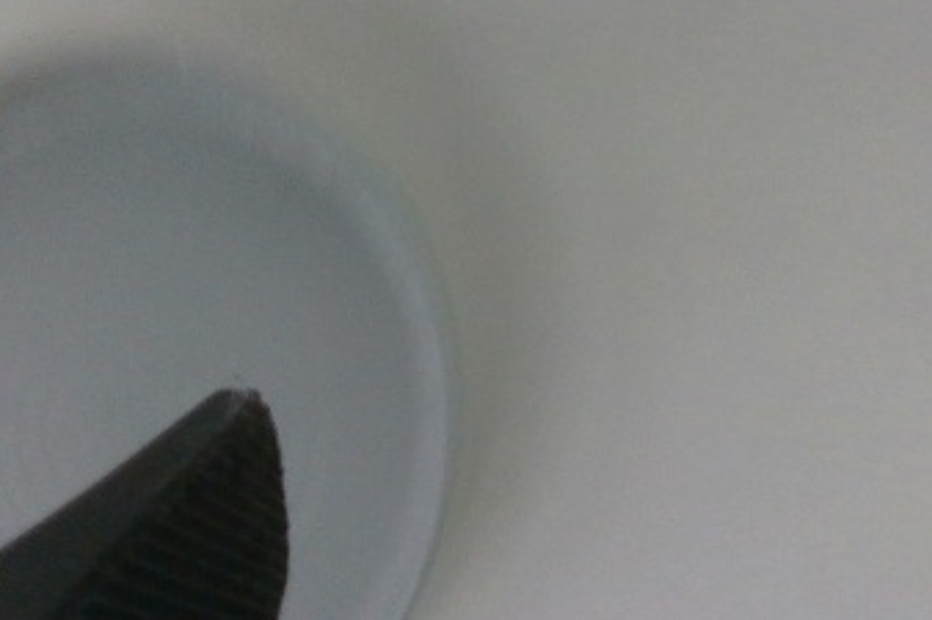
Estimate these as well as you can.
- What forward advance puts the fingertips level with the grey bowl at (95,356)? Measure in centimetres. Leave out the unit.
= 19.2
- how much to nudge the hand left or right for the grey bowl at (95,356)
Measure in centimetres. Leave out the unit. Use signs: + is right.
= -13.7
